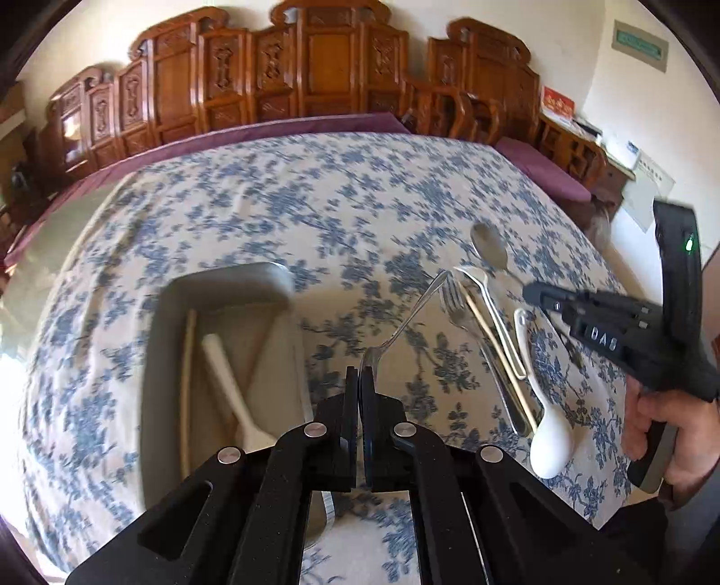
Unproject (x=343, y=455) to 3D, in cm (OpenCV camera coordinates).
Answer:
(-0.5, 4.4, 7.4)

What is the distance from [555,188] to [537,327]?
2.906 ft

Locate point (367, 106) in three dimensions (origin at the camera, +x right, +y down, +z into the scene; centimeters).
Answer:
(3.6, -87.9, 98.8)

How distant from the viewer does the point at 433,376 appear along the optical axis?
0.223 meters

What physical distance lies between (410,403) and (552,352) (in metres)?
0.173

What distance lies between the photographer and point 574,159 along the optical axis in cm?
89.8

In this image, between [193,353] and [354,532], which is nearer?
[354,532]

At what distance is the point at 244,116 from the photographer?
91.0 cm

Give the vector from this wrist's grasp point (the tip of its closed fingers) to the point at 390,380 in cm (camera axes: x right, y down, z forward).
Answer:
(2.6, 2.5, 8.8)

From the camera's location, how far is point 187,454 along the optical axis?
0.161 m

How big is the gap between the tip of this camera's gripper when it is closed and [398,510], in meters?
0.117

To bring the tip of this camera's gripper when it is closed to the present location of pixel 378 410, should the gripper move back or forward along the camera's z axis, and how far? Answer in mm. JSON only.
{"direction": "back", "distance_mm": 39}

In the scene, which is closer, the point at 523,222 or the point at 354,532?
the point at 354,532

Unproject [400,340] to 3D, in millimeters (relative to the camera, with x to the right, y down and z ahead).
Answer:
(36, 30, 242)

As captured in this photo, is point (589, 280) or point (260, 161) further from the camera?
point (260, 161)

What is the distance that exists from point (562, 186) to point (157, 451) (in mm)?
1275

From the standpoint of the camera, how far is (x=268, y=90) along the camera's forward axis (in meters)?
0.856

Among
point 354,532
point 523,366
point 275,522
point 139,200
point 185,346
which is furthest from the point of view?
point 139,200

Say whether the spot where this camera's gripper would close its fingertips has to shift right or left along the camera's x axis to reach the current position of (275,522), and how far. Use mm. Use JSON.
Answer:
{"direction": "left", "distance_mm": 18}

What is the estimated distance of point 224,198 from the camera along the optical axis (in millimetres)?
363

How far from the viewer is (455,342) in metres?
0.244

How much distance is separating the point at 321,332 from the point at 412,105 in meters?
1.095

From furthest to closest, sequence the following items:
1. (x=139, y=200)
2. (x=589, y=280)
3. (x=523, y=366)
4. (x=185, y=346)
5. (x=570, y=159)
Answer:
(x=570, y=159) → (x=139, y=200) → (x=589, y=280) → (x=523, y=366) → (x=185, y=346)

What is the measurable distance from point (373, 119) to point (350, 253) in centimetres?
97.4

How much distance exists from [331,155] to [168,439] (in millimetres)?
499

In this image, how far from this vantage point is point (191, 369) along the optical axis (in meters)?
0.203

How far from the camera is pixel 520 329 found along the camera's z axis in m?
0.246
